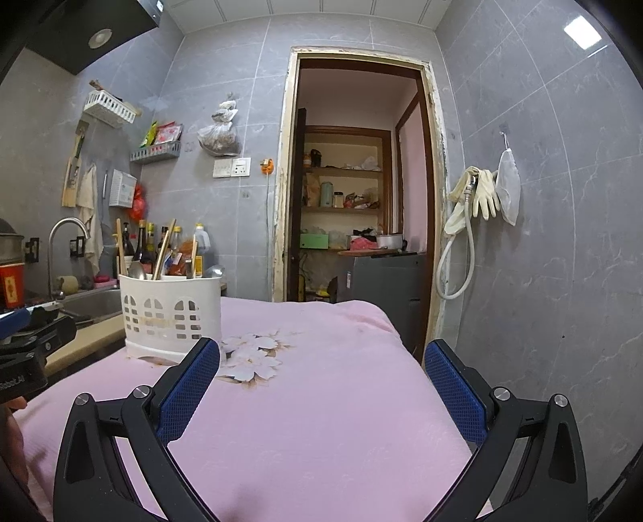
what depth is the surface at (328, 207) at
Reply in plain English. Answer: I'd say 2.245 m.
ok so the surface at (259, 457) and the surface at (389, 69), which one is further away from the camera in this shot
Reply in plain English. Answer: Probably the surface at (389, 69).
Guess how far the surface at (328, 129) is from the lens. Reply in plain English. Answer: 2.115 m or so.
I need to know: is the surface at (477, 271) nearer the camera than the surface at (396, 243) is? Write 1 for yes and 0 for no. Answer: 1
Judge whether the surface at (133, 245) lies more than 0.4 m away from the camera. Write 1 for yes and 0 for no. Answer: 1
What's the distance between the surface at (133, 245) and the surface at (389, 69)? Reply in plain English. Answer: I get 1.580 m.
